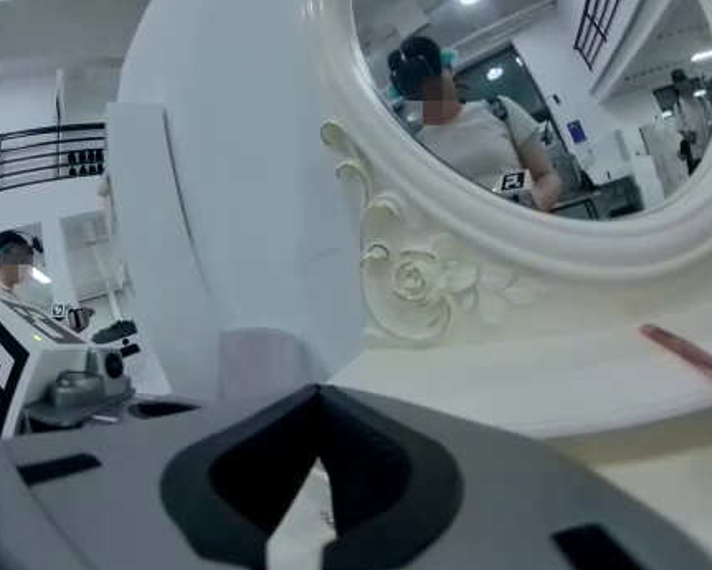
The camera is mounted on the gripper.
Prompt: how about point x=121, y=369, is it farther than 30 cm from the camera
A) Yes
B) No
Response: B

Prompt: Less than 100 cm from the camera: is that where point x=139, y=177 is?
A) No
B) Yes
Response: B

Prompt: Estimate the true distance between point x=283, y=187 and point x=225, y=66.
A) 36.2 cm
B) 152.5 cm
C) 74.3 cm
D) 17.6 cm
Response: A

Prompt: Give the depth of point x=172, y=235 relative to the camera.
A) 62.7 cm
B) 31.7 cm
Response: A

Prompt: Depth to point x=225, y=66, please.
A) 20.9 cm
B) 40.5 cm
C) 10.8 cm
D) 5.6 cm
Response: B

Prompt: i need the depth for point x=398, y=273
A) 59.3 cm
B) 84.9 cm
C) 28.9 cm
D) 41.4 cm
Response: C

